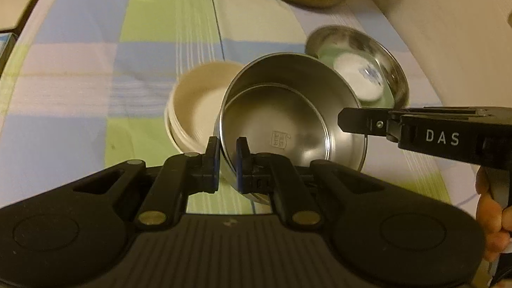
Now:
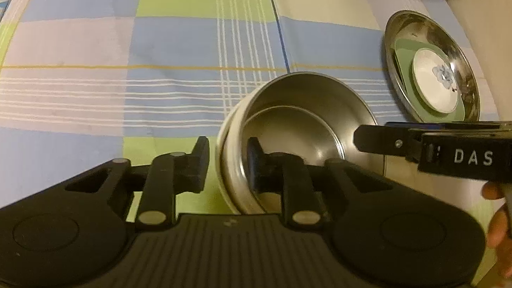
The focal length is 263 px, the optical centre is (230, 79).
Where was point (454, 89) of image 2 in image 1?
[380, 82]
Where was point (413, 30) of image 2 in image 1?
[334, 39]
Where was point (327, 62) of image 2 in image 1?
hidden
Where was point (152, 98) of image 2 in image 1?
[129, 94]
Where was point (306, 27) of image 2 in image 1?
[243, 45]
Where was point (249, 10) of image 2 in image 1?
[200, 35]
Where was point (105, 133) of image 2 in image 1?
[96, 116]
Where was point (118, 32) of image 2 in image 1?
[106, 52]
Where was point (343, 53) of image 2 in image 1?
hidden
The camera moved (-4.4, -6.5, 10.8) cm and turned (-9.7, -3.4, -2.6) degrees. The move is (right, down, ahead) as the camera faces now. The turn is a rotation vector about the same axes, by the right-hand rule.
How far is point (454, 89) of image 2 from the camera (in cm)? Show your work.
Match in image 1: (380, 82)
Lens distortion: too large to triangulate
Estimated depth ~ 29.0 cm
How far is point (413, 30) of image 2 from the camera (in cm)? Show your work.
Match in image 1: (334, 39)
Lens distortion: too large to triangulate
Estimated depth ~ 32.9 cm
